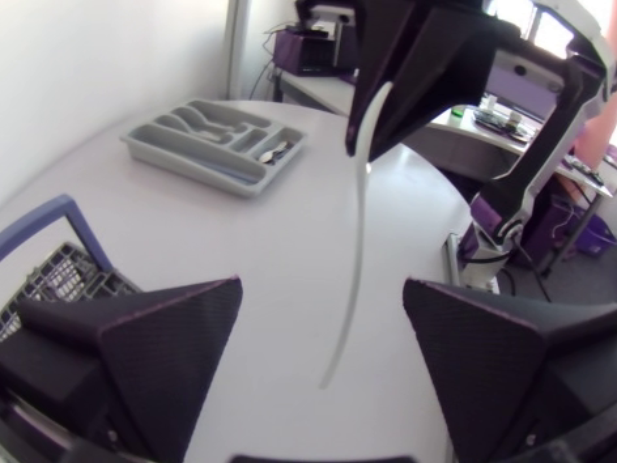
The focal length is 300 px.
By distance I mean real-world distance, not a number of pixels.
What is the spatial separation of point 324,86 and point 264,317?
1.119 meters

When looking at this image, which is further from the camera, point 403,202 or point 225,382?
point 403,202

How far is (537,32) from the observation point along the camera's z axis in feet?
4.622

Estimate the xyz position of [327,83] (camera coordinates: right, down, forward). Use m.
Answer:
(0.083, -0.687, 1.253)

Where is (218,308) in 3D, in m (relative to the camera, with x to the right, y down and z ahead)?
(-0.029, 0.025, 0.090)

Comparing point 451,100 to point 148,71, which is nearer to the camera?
point 451,100

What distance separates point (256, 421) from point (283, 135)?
611 millimetres

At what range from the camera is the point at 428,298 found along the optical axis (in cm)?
8.2

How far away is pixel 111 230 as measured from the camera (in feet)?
1.362

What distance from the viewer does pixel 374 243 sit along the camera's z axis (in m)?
0.490

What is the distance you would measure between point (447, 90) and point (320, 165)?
1.787ft

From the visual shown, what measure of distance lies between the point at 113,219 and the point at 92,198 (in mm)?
94

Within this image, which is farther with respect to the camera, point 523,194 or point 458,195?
point 458,195

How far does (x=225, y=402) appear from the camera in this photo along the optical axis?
27.3 centimetres

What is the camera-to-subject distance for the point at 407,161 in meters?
0.744

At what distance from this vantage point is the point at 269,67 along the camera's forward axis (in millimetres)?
1419

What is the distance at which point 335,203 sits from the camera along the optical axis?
55.6 cm
